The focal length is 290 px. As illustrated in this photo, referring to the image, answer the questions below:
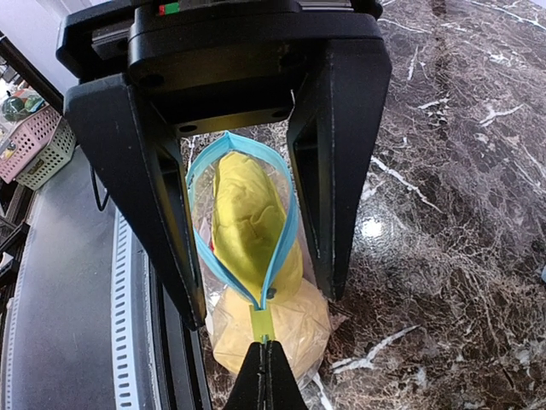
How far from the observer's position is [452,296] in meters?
0.180

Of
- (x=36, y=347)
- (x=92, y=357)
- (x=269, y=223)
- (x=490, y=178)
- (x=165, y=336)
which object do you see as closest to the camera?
(x=269, y=223)

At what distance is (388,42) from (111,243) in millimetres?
502

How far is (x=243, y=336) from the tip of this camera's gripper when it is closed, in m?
0.047

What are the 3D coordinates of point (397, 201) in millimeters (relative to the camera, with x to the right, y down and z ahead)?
(116, -4, 240)

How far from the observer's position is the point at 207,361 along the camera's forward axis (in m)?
0.234

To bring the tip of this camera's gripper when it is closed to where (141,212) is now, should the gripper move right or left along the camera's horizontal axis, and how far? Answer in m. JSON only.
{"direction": "left", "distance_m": 0.032}

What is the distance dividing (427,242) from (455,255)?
2.6 centimetres

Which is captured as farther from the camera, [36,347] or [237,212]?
[36,347]

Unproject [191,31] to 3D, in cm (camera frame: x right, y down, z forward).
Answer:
(-1.8, -4.3, 6.3)

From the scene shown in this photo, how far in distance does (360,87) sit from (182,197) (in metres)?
0.072

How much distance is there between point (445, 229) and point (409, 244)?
3.4 cm

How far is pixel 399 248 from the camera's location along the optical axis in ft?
0.716

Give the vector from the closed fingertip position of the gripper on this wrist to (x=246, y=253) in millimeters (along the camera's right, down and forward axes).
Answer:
(-8, -32, 29)

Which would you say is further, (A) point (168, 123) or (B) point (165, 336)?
(B) point (165, 336)

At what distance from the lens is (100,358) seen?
0.918 ft

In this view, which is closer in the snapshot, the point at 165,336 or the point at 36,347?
the point at 165,336

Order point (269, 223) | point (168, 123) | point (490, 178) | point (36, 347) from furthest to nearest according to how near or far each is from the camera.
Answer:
1. point (36, 347)
2. point (490, 178)
3. point (269, 223)
4. point (168, 123)

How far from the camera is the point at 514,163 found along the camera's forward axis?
0.201 m

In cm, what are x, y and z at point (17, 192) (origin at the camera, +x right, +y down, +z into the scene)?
(-307.2, -16.1, 272.9)

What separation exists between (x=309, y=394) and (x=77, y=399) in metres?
0.298

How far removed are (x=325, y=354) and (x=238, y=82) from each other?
0.636ft

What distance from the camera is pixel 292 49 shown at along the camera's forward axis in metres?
0.070

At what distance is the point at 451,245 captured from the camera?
199 millimetres

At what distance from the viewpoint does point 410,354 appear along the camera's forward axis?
17.3 centimetres

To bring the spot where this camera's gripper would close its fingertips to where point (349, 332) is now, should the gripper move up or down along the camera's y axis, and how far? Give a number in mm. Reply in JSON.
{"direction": "down", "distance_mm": 44}

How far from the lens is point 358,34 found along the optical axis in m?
0.066
